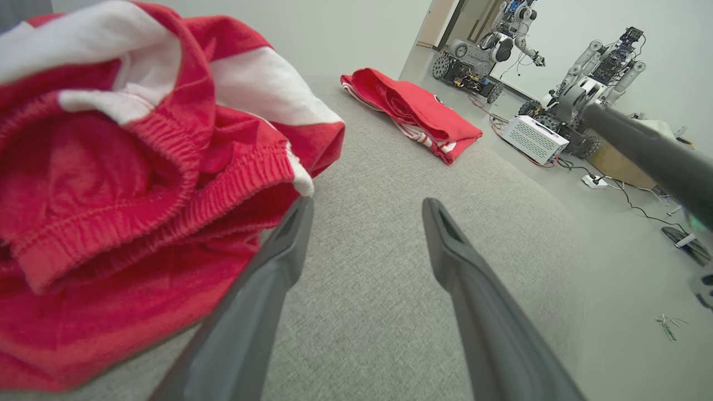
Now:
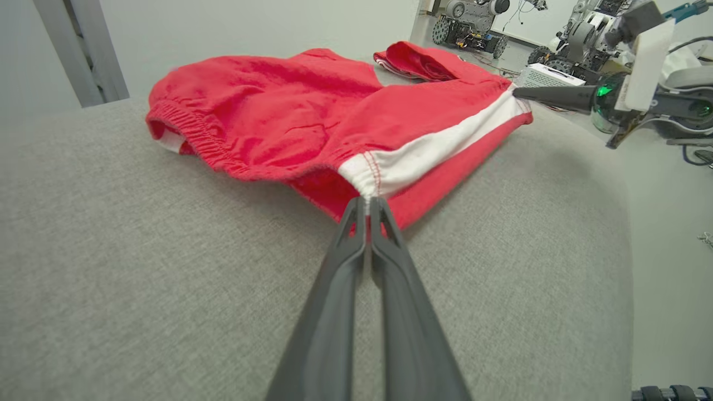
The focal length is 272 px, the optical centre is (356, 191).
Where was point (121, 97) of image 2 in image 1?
hidden
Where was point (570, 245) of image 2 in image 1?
hidden
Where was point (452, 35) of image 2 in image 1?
[451, 73]
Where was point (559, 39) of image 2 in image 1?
[551, 96]
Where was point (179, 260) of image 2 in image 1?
out of view
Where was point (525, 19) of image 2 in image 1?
[522, 71]
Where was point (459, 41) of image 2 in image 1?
[456, 80]
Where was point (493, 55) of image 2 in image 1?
[487, 100]
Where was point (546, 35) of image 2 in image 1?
[540, 91]
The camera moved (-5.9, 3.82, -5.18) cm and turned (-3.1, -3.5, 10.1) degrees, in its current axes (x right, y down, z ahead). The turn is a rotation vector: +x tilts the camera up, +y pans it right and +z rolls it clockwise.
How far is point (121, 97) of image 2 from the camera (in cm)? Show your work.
Match in image 1: hidden, so can't triangulate
Depth by eye ≈ 49.0 cm
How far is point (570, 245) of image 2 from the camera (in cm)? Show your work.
Match in image 1: hidden, so can't triangulate
Depth by eye ≈ 21.7 cm
